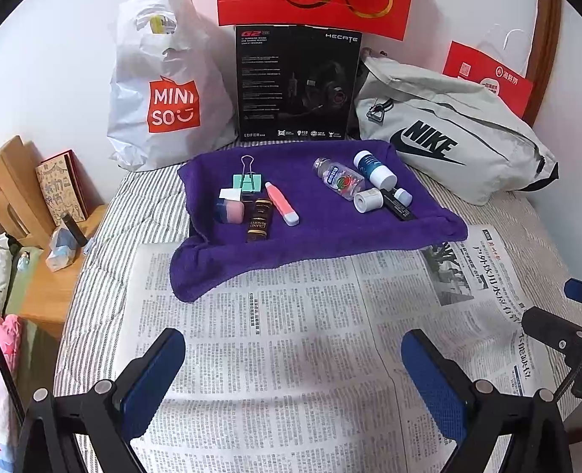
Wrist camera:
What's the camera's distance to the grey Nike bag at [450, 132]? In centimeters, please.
About 36.2 centimeters.

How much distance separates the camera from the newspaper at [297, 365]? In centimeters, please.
That's 21.9 centimeters.

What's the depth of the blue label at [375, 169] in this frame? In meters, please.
Depth: 0.377 meters.

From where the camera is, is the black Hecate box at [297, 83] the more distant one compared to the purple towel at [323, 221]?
yes

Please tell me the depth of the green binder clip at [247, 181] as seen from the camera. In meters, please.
I'd say 0.372 meters.

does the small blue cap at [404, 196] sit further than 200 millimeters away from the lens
yes

